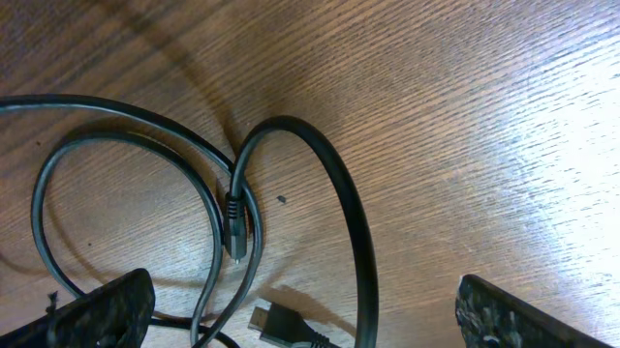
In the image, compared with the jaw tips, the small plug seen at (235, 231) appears higher.
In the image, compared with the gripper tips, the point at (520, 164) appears higher.
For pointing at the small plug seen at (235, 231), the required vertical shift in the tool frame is down.
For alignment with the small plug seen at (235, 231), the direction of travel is left.
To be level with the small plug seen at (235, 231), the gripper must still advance 7 cm.
